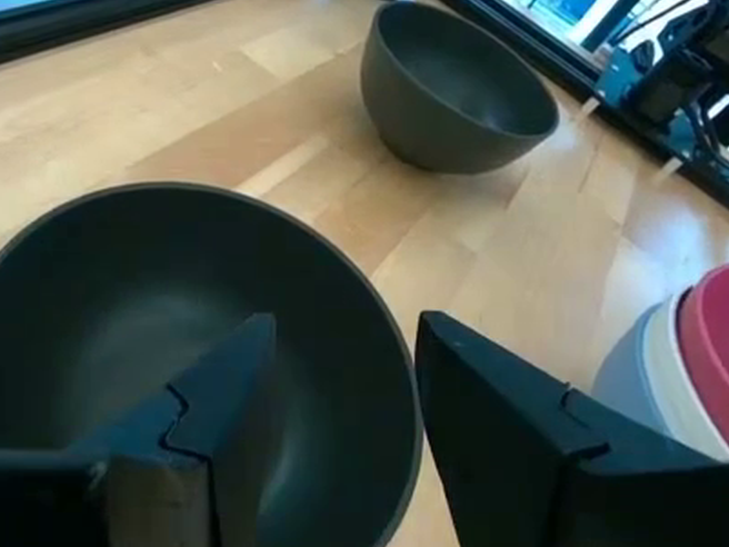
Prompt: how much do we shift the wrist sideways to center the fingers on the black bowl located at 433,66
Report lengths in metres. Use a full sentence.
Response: Compared with the fingertips, the black bowl located at 433,66 sits off to the side by 0.107 m to the right.

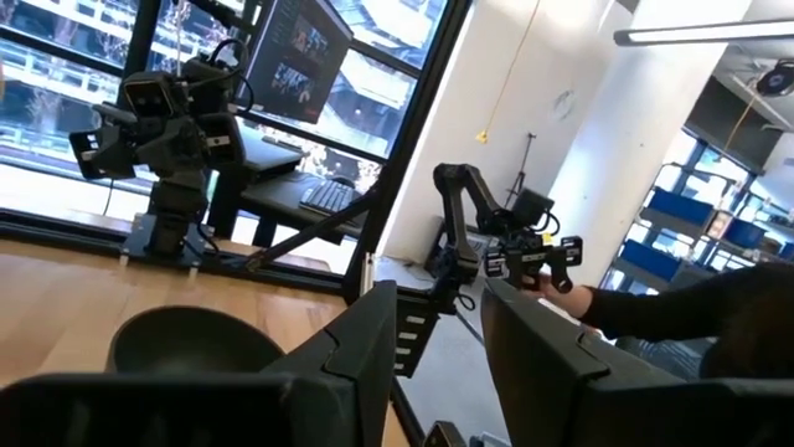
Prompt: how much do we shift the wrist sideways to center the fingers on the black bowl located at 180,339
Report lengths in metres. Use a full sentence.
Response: Compared with the fingertips, the black bowl located at 180,339 sits off to the side by 0.214 m to the left.

